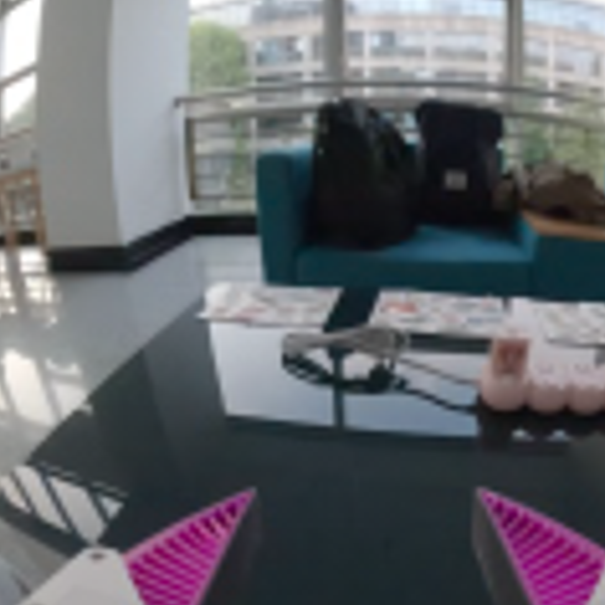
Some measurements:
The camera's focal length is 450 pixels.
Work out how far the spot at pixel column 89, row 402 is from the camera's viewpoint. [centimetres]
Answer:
49.8
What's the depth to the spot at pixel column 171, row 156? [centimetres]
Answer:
322.4
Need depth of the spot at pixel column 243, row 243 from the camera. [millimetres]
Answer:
3227
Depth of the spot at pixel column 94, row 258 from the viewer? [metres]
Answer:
2.848
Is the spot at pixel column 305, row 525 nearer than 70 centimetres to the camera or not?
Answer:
Yes
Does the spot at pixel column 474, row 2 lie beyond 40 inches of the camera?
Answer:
Yes
